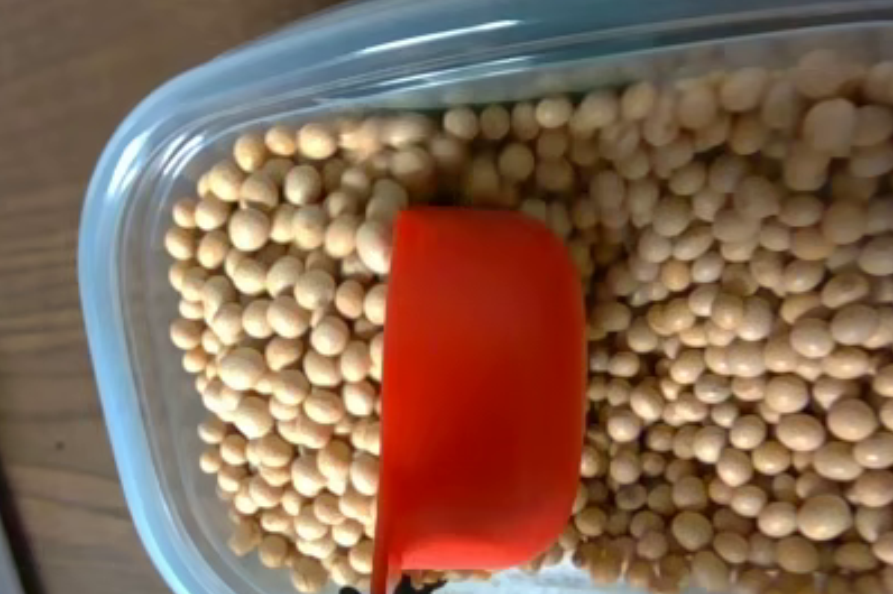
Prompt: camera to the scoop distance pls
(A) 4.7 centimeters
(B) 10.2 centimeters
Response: B

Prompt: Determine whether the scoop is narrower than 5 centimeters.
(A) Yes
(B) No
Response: A

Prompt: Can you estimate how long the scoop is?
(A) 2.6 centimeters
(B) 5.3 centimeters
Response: B

